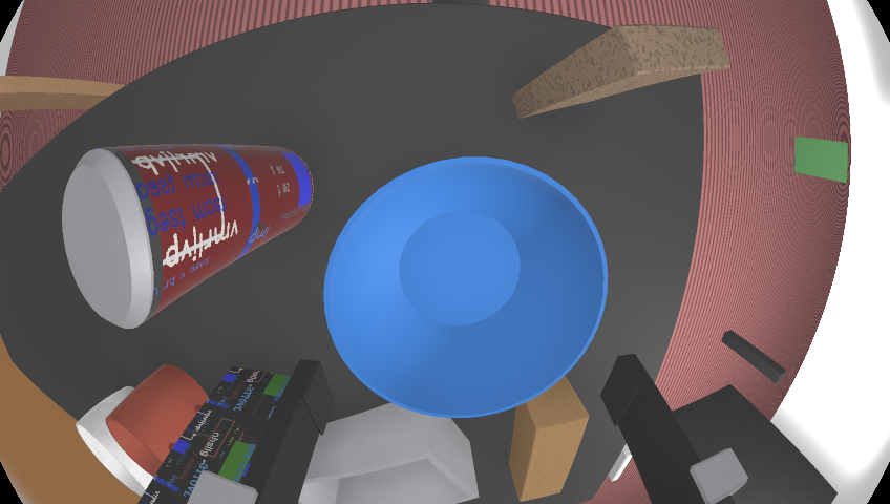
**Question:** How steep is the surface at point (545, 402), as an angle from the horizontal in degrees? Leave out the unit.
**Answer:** 90

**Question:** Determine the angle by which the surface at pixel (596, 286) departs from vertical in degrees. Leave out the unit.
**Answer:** 3

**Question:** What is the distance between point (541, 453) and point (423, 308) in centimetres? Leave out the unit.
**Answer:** 14.4

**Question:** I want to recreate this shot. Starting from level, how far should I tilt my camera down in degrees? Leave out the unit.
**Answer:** 73

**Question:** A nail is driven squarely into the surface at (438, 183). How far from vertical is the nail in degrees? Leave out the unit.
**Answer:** 59

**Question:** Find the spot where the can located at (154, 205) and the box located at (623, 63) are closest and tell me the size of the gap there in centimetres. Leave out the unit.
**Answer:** 12.8

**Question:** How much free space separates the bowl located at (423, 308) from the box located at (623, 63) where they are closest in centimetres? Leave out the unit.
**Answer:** 3.2

